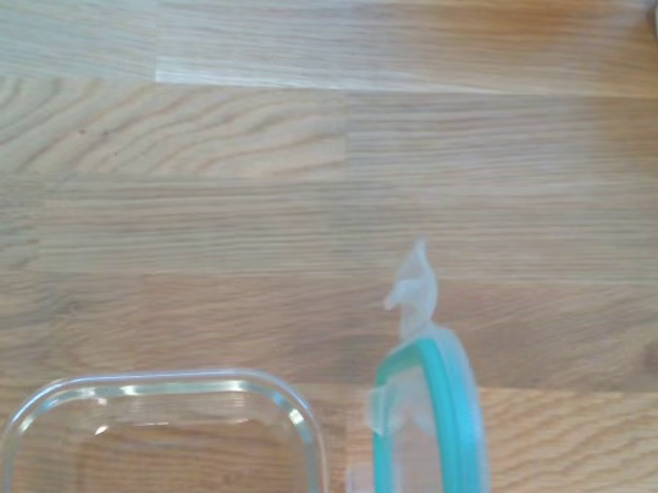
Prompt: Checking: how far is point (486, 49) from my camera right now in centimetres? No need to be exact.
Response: 39 centimeters

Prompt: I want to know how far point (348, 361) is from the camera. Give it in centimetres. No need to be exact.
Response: 35 centimeters

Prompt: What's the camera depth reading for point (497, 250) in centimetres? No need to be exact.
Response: 37 centimeters

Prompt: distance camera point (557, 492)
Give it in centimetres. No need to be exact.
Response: 34 centimeters

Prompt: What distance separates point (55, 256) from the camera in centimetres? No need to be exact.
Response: 35 centimeters

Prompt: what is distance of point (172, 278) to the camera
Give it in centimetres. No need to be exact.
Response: 36 centimeters

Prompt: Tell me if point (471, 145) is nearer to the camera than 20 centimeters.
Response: No

